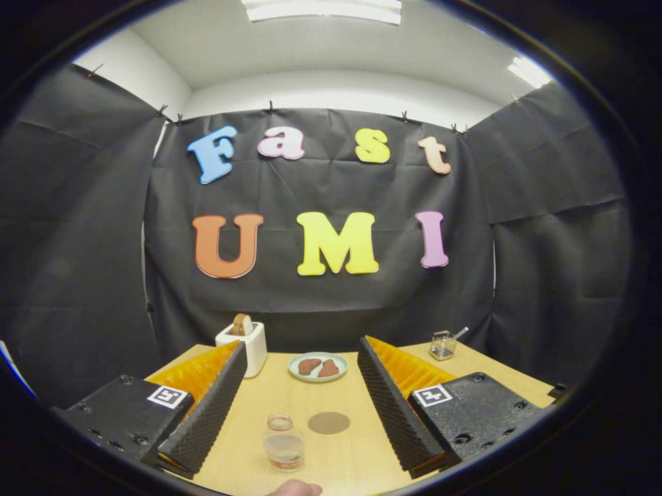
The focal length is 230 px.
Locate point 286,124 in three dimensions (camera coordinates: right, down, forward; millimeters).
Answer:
(-218, -789, 1057)

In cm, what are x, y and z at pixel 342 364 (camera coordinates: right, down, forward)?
(5.1, 44.9, 66.9)

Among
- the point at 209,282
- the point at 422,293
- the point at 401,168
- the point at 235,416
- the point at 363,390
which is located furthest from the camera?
the point at 401,168

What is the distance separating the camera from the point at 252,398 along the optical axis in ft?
1.454

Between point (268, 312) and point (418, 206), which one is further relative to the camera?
point (418, 206)

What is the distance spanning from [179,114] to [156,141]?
35.6 cm

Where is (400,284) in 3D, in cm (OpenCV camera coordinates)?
(31.1, 17.7, 95.0)

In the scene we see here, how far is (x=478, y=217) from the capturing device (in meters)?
1.108

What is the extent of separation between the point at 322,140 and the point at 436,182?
26.04 inches

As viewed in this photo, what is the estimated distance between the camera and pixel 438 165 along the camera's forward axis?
3.746 feet

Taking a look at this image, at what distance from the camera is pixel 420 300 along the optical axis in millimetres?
966

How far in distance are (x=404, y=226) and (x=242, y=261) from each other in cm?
74.3

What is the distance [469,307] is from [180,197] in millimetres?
1596

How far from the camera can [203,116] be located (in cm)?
97.4

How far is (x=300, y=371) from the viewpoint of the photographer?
61.1 cm

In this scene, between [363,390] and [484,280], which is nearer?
[363,390]

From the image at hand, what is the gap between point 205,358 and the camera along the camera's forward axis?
0.101 metres

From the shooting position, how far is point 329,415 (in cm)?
39.1

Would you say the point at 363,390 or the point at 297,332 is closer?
the point at 363,390

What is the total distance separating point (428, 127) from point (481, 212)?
717mm

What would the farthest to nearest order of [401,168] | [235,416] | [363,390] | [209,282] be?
1. [401,168]
2. [209,282]
3. [363,390]
4. [235,416]

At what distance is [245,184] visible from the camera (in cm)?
94.6

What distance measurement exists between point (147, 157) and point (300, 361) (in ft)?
4.248
